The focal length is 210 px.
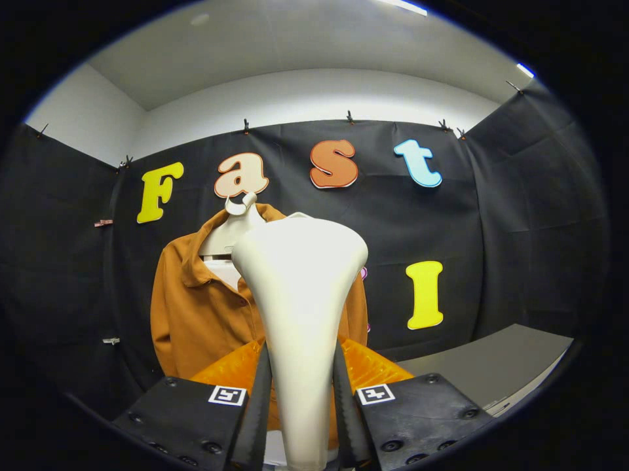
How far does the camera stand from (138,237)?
2.466 ft

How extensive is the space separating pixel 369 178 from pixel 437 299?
646 mm

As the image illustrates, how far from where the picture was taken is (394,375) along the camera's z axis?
0.251 feet

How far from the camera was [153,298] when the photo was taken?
329 mm

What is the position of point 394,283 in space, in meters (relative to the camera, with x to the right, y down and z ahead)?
(0.311, 0.211, 0.774)

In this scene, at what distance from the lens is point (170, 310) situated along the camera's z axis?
317 mm

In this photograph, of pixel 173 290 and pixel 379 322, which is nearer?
pixel 173 290

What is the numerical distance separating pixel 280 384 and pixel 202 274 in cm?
27.6

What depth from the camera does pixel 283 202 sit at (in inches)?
31.73

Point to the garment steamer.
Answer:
[299,307]

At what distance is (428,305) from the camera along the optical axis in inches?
29.81

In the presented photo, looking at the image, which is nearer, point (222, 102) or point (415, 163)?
point (415, 163)

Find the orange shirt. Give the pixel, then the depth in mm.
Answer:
(193, 307), 321 mm

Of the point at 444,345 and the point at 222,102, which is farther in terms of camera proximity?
the point at 222,102

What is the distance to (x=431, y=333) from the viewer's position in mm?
730

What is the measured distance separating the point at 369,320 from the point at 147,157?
145.2 centimetres

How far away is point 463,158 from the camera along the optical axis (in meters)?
0.884

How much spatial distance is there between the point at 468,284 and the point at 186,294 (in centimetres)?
103.5

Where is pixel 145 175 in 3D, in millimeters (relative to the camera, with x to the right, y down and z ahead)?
(-873, -376, 825)
